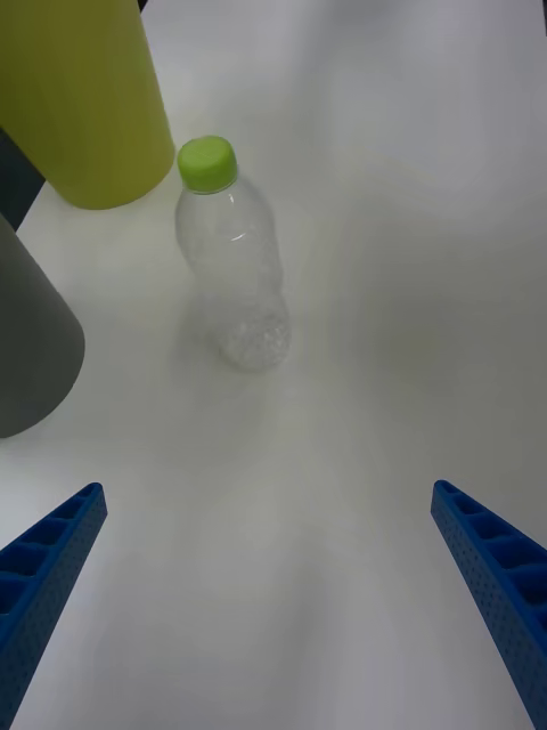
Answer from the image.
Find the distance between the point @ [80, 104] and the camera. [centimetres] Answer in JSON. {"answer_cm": 41.4}
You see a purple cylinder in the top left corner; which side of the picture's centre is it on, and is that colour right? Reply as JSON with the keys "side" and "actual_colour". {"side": "left", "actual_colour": "yellow-green"}
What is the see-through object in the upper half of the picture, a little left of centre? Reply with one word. Bottle
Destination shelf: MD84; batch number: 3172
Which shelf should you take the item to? The item should go to shelf MD84.
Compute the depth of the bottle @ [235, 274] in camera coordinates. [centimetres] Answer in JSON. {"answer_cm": 28.7}
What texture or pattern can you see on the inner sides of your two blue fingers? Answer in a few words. Ribs with hollow gaps between
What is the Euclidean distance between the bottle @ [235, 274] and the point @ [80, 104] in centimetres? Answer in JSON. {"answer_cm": 27.4}
